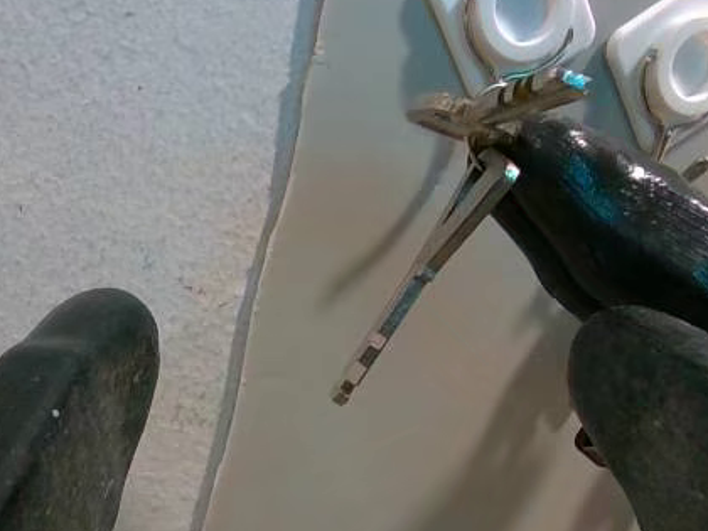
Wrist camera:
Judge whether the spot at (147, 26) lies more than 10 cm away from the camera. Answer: yes
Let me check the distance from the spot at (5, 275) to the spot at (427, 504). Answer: approx. 15.6 cm
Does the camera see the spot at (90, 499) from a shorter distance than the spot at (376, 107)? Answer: yes
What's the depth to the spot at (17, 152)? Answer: approx. 17.2 cm
